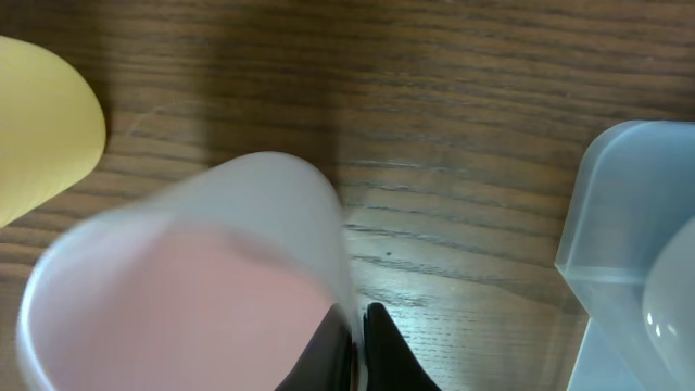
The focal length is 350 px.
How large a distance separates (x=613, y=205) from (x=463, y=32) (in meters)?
0.100

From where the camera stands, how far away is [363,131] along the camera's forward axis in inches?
5.74

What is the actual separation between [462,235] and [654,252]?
0.089 metres

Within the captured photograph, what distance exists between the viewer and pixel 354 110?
14.3 cm

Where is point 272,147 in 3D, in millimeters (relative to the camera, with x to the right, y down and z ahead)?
(-33, -21, 149)

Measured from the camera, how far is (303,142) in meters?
0.148

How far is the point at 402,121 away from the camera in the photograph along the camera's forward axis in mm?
144

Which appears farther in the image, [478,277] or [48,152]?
[478,277]

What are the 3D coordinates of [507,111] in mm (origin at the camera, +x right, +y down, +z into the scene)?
(64, -34, 142)

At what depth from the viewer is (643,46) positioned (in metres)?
0.133

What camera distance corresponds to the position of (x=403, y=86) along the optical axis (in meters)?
0.139

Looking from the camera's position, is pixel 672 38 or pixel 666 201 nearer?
pixel 672 38

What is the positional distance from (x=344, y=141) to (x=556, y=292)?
4.94 inches

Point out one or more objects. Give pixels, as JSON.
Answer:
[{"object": "pink cup", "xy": [186, 293]}]

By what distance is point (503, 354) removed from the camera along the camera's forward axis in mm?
182

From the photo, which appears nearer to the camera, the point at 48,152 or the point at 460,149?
the point at 48,152

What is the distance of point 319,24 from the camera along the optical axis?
0.435 feet

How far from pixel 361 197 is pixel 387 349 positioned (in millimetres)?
93
